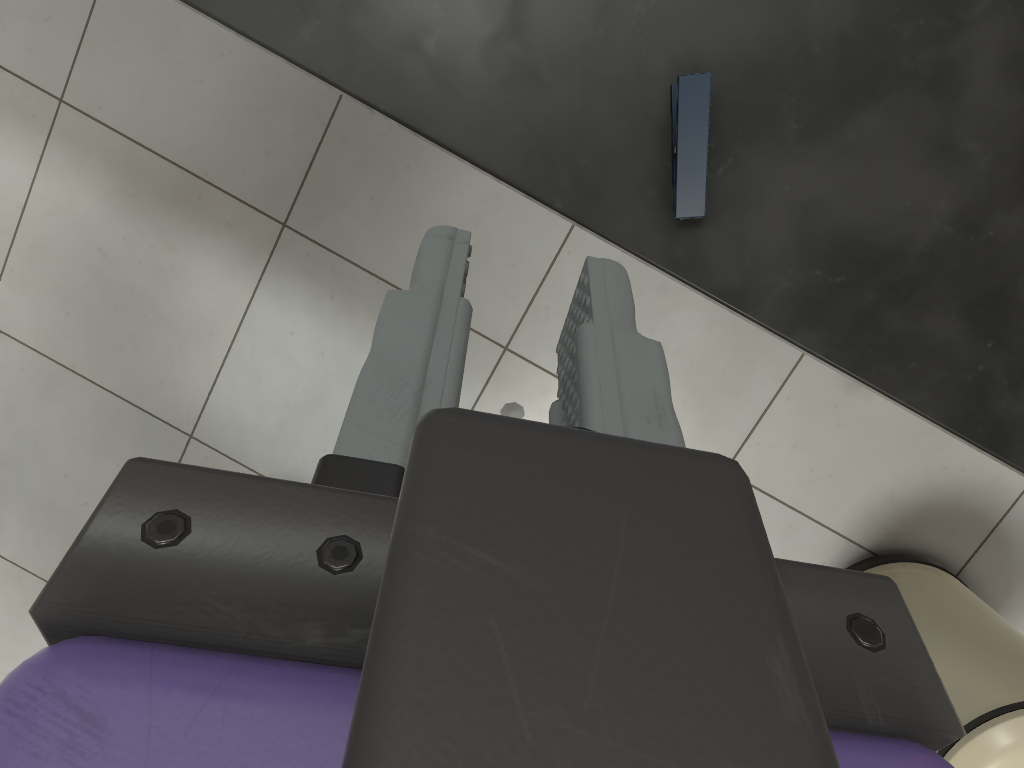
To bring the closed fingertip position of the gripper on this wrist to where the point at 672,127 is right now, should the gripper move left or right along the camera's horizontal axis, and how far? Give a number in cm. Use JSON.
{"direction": "right", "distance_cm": 5.3}

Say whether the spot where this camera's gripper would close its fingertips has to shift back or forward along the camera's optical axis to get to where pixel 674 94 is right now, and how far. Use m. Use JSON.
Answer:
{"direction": "forward", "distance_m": 0.055}

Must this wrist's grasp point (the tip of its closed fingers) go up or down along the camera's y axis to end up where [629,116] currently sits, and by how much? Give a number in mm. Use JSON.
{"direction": "up", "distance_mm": 69}

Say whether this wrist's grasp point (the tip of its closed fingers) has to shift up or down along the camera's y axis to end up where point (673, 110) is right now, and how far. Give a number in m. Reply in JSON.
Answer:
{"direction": "up", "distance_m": 0.069}

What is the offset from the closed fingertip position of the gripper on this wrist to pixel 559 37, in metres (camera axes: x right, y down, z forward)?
(0.015, -0.094, 0.058)

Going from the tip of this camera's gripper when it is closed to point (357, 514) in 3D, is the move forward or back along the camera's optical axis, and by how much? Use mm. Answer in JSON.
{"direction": "back", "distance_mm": 85}

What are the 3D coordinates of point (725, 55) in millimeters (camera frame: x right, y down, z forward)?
(71, -109, 211)

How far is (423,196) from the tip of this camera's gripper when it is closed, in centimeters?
85.9

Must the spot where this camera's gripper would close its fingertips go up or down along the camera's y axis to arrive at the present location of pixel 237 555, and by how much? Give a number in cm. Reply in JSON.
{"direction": "down", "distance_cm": 4.0}

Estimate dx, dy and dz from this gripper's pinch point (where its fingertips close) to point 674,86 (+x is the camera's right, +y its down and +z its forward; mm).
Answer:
(53, -76, 55)

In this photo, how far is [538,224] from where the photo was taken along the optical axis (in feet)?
3.13

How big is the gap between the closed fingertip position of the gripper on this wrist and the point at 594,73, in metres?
0.10

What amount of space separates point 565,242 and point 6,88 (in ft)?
2.97

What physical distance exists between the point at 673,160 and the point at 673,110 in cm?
1.6

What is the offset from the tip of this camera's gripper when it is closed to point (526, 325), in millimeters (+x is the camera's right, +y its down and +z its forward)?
(21, -68, 830)

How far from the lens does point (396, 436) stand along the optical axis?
0.308ft

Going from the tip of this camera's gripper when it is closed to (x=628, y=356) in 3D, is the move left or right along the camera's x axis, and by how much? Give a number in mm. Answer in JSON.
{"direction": "right", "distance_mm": 21}

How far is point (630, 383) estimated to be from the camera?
0.377 feet

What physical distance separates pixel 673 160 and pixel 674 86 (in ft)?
0.08

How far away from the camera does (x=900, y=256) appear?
21.8 centimetres
